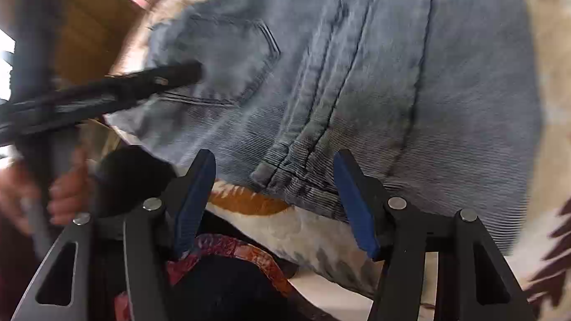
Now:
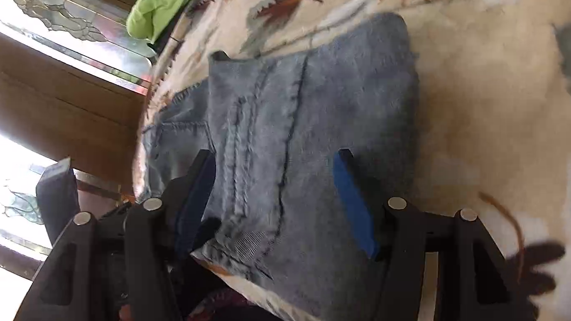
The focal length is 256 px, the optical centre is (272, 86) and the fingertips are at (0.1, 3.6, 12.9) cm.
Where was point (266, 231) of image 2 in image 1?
[383, 144]
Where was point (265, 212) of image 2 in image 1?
[382, 120]
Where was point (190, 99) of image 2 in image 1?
out of view
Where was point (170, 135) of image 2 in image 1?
[206, 29]
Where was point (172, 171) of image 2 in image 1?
[204, 66]
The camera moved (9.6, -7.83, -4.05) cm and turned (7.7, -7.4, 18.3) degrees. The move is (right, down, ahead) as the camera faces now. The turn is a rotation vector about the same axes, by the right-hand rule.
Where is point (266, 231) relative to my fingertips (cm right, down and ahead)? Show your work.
Same point in image 1: (383, 144)
Lens distortion: large, but it mostly cancels out here
Corrected for the turn = (383, 144) rotated by (-7.7, 7.4, -18.3) degrees = (449, 138)
Parallax in x = 449 - 266 = 183 px
Pixels from centre = 449 - 272 = 177 px
Depth = (focal length × move right - pixels from centre × move ahead) / parallax = (256 × 9.6 - 177 × (-4.05)) / 183 = (2457.6 - (-716.85)) / 183 = 3174.45 / 183 = 17.3 cm
Right of the camera ≈ -0.4 cm
Down from the camera ≈ 11.1 cm
Offset = (right, down, depth) - fingertips = (-0.4, 11.1, 17.3) - (0.1, 3.6, 12.9) = (-0.5, 7.5, 4.4) cm
Is that point where the fingertips would close? no
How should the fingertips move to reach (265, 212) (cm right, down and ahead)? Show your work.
Same point in image 1: (382, 120)
Lens distortion: small
Corrected for the turn = (382, 120) rotated by (-7.7, 7.4, -18.3) degrees = (437, 113)
Parallax in x = 437 - 265 = 172 px
Pixels from centre = 437 - 272 = 165 px
Depth = (focal length × move right - pixels from centre × move ahead) / parallax = (256 × 9.6 - 165 × (-4.05)) / 172 = (2457.6 - (-668.25)) / 172 = 3125.85 / 172 = 18.2 cm
Right of the camera ≈ -0.5 cm
Down from the camera ≈ 9.8 cm
Offset = (right, down, depth) - fingertips = (-0.5, 9.8, 18.2) - (0.1, 3.6, 12.9) = (-0.6, 6.2, 5.3) cm
Is that point where the fingertips would close? no
